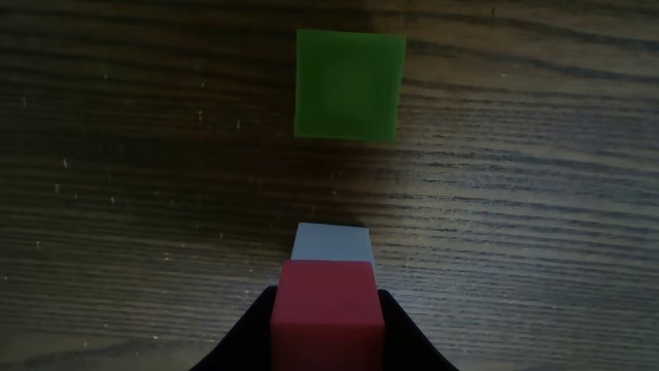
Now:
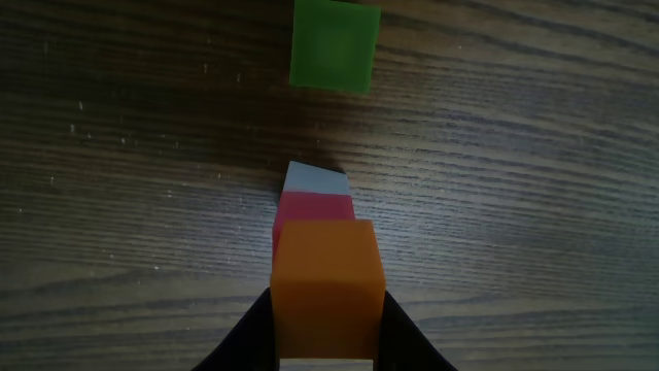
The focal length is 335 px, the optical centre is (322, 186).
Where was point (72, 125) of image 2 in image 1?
[57, 184]
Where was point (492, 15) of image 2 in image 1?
[543, 35]
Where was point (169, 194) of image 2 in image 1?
[166, 256]
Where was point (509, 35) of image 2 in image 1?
[565, 57]
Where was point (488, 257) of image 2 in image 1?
[547, 320]
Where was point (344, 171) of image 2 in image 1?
[366, 225]
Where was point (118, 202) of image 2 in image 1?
[111, 267]
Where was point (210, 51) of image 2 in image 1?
[205, 96]
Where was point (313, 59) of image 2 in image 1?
[323, 104]
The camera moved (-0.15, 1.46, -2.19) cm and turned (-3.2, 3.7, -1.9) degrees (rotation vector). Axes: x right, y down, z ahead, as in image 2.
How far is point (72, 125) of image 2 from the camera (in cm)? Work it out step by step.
Match in image 1: (57, 184)
Lens distortion: small
Without the rotation = (57, 184) rotated by (3.2, -3.7, 1.9) degrees = (20, 155)
Disparity in x = 20 - 72 = -52 px
Pixels from centre = 20 - 322 = -302 px
Depth = (focal length × move right - pixels from centre × move ahead) / disparity = (335 × (-0.15) - (-302) × (-2.19)) / (-52) = (-50.25 - 661.38) / (-52) = -711.63 / (-52) = 13.7 cm
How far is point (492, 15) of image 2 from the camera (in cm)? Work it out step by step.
Match in image 1: (543, 35)
Lens distortion: small
Without the rotation = (543, 35) rotated by (3.2, -3.7, 1.9) degrees = (523, 26)
Disparity in x = 523 - 492 = 31 px
Pixels from centre = 523 - 322 = 201 px
Depth = (focal length × move right - pixels from centre × move ahead) / disparity = (335 × (-0.15) - 201 × (-2.19)) / 31 = (-50.25 - (-440.19)) / 31 = 389.94 / 31 = 12.6 cm
